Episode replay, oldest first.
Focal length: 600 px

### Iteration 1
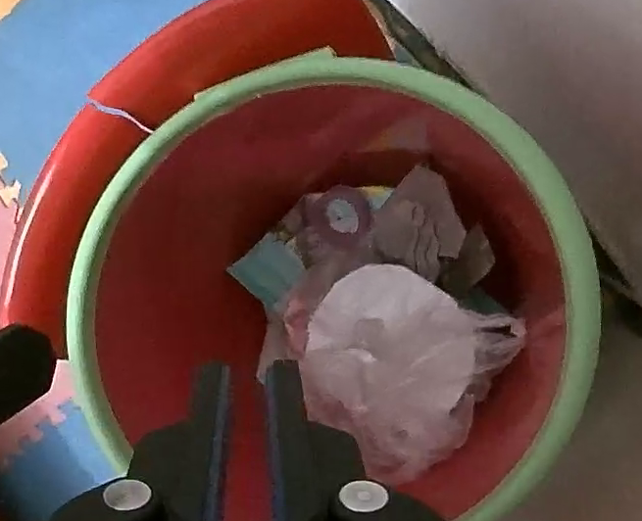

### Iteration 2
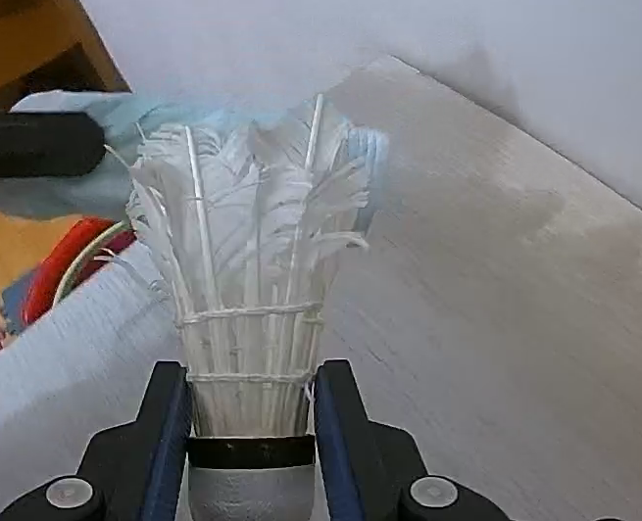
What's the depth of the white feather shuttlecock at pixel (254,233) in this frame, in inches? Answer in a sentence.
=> From the lens, the white feather shuttlecock at pixel (254,233) is about 4.4 in away.
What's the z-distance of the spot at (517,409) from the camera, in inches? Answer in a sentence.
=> The distance from the camera to the spot at (517,409) is 9.6 in.
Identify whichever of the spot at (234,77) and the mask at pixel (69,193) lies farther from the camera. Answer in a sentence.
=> From the camera's viewpoint, the farther of the spot at (234,77) and the mask at pixel (69,193) is the spot at (234,77).
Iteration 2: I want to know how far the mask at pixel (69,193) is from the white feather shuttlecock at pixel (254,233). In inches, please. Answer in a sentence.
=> The segment joining the mask at pixel (69,193) and the white feather shuttlecock at pixel (254,233) has a length of 3.2 in.
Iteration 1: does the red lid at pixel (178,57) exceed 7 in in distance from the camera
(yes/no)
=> yes
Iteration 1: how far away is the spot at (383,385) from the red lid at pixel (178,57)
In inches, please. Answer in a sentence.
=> A string stretched from the red lid at pixel (178,57) to the spot at (383,385) would measure 8.8 in.
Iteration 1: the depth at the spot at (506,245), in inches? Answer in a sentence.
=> The photo places the spot at (506,245) at a depth of 14.6 in.
